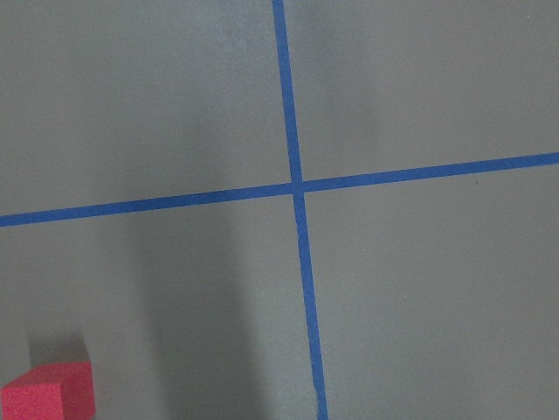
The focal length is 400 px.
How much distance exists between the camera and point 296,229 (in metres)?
0.370

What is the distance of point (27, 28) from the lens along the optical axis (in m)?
0.370

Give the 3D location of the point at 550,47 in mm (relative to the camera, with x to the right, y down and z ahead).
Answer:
(247, -146, 365)

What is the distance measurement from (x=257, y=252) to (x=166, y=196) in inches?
3.86

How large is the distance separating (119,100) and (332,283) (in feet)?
0.845

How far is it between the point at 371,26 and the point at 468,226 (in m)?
0.202

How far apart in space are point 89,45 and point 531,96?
0.407 metres

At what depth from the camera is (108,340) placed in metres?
0.373

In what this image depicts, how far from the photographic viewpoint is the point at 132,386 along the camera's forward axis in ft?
1.225

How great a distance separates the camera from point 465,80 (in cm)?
36.6

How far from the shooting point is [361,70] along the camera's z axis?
0.367 m

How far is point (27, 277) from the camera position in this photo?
14.68 inches

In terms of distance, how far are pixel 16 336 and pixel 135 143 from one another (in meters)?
0.211

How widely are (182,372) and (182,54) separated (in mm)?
292

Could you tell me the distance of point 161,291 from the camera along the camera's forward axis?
0.372 m

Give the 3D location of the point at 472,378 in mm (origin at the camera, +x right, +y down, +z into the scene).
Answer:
(177, 156, 369)

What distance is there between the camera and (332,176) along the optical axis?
1.209ft

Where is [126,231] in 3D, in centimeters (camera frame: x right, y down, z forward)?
(-14.1, 2.1, 37.1)
